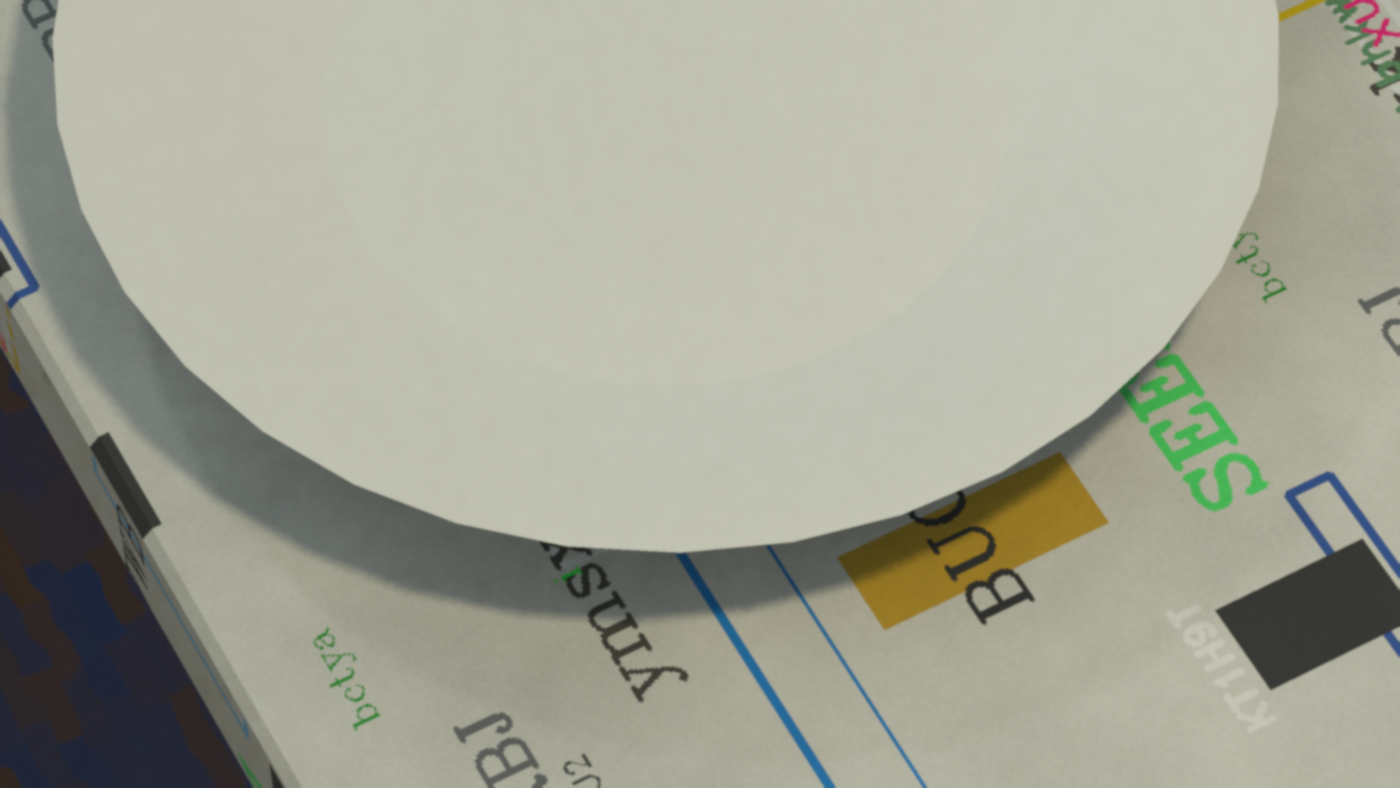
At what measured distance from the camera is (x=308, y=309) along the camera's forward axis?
925mm

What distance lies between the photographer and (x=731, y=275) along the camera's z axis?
93.7 cm

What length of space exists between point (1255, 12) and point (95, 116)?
20.5cm

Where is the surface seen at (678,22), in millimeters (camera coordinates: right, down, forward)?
(-4, -67, 967)

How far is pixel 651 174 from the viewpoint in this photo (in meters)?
0.95

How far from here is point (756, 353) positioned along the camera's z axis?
92.9 cm

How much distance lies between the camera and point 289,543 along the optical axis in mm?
912

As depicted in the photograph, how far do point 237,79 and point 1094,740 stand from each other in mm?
197

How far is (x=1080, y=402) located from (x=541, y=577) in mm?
96

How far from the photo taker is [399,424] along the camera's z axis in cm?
90.6

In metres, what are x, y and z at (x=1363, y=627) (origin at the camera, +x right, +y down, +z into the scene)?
(0.112, 0.039, 0.904)

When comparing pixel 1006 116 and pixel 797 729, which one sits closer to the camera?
pixel 797 729

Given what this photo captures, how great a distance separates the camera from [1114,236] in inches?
36.57

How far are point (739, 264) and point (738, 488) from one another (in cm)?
5.7

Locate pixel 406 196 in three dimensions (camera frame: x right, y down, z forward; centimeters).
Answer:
(-5.2, -3.5, 94.6)

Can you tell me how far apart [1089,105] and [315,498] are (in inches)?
6.13

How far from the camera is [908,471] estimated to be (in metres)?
0.90

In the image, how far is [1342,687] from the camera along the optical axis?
0.90m

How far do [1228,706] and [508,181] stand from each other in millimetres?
161
